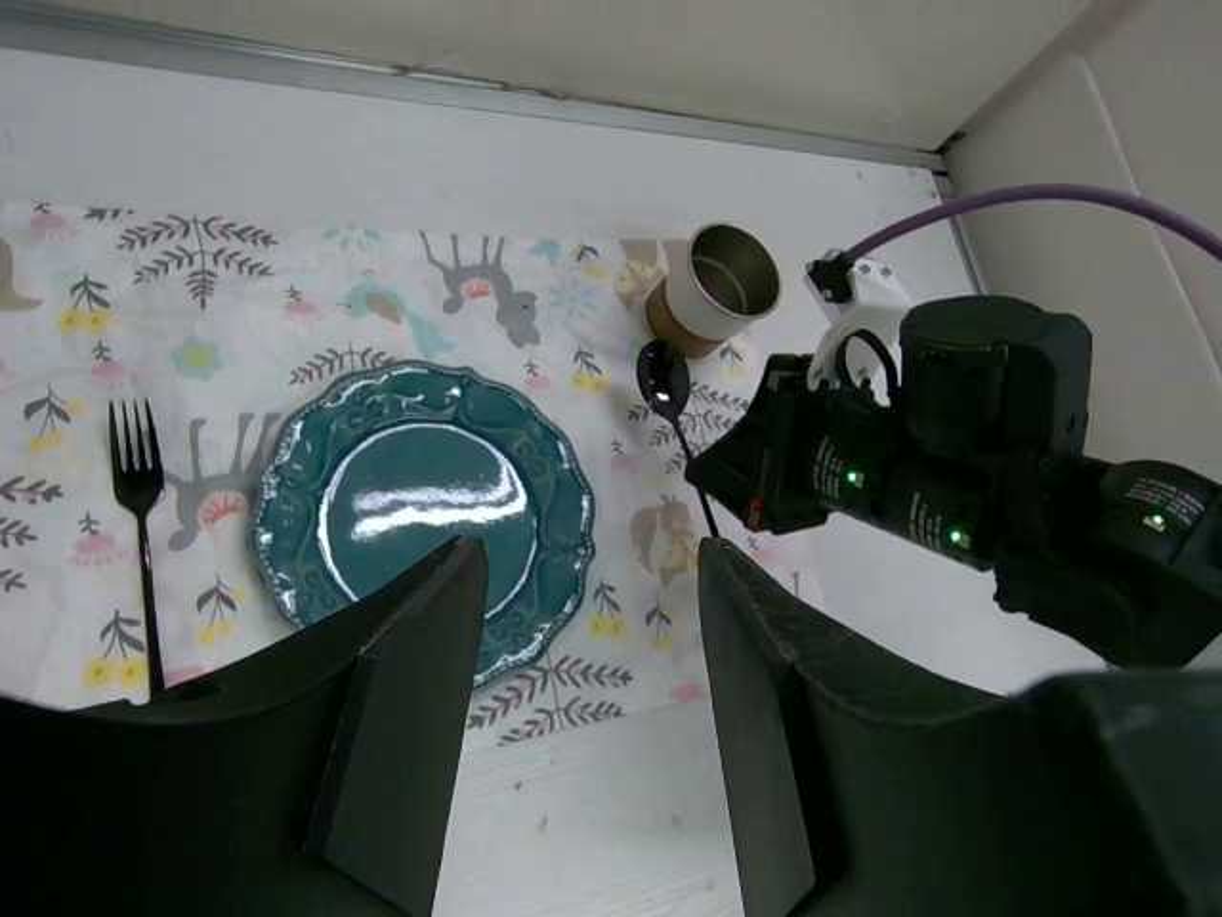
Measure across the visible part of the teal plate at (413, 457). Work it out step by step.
True size ≈ 19.9 cm
Edge pixels: (272, 461), (587, 565)
Size in pixels = √((587 - 272)² + (565 - 461)²) = 332 px
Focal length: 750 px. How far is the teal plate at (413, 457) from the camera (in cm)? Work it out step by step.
Depth = focal length × true size / size in pixels = 750 × 19.9 / 332 = 45.0 cm
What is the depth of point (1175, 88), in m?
0.658
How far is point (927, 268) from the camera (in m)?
0.756
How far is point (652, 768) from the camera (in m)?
0.481
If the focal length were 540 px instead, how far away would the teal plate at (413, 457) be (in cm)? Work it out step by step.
Depth = focal length × true size / size in pixels = 540 × 19.9 / 332 = 32.4 cm
